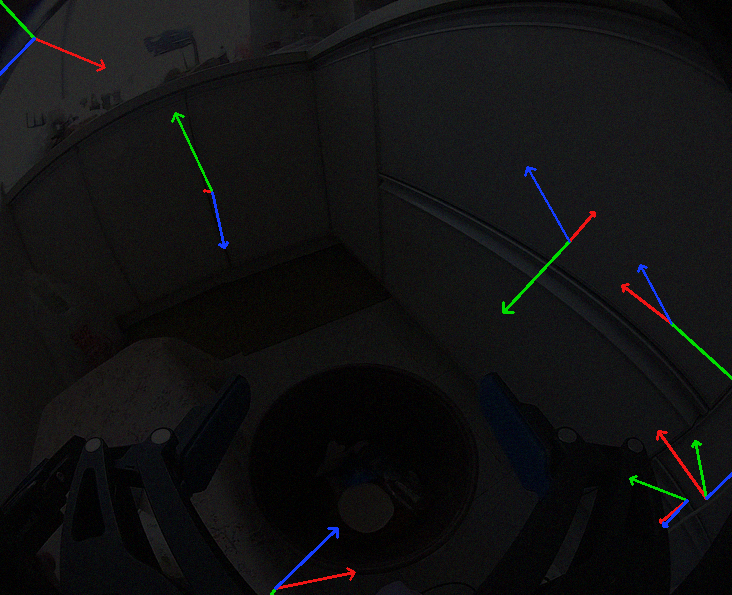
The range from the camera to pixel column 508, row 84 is 23.4 centimeters.
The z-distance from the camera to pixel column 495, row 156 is 31.1 centimeters.
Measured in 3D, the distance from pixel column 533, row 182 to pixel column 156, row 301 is 118.3 centimeters.
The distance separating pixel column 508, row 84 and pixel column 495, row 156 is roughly 10.5 centimeters.
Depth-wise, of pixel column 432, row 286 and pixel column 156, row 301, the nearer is pixel column 432, row 286.
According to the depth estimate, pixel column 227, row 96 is 61.3 centimeters from the camera.
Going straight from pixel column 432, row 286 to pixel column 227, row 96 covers 80.8 centimeters.
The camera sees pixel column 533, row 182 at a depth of 27.6 centimeters.
